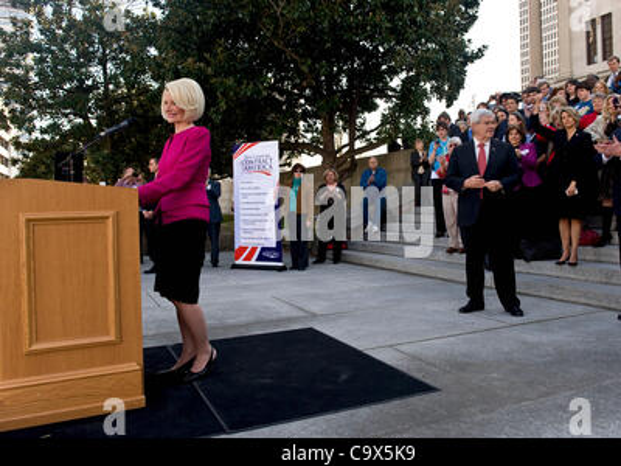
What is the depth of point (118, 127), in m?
3.276
